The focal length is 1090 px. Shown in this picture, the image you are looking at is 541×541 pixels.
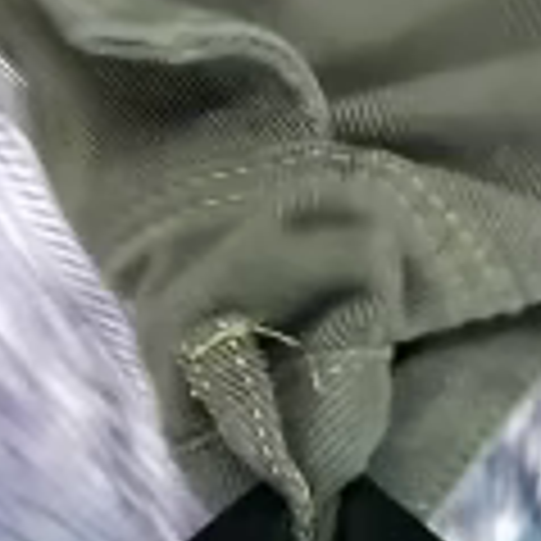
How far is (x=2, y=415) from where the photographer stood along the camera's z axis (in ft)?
0.781

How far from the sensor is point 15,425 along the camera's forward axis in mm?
239

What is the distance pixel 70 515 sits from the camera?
0.796 ft

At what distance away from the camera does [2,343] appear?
0.236 meters
